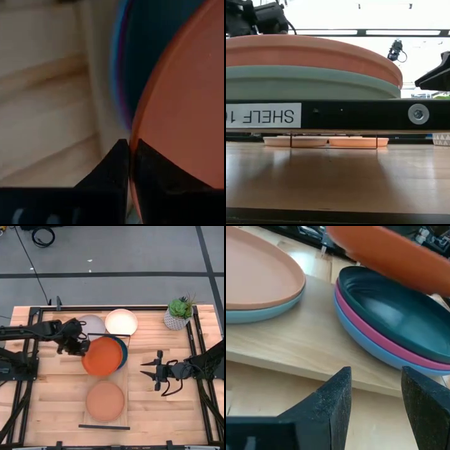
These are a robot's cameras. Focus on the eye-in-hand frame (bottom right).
What about the magenta plate seen at x=367, y=332, within 20 centimetres of the jaw tips? Answer: yes
What about the light blue plate seen at x=236, y=313, within 30 centimetres of the jaw tips? Answer: yes
What about the dark teal plate seen at x=411, y=313, within 16 centimetres of the jaw tips? Answer: no
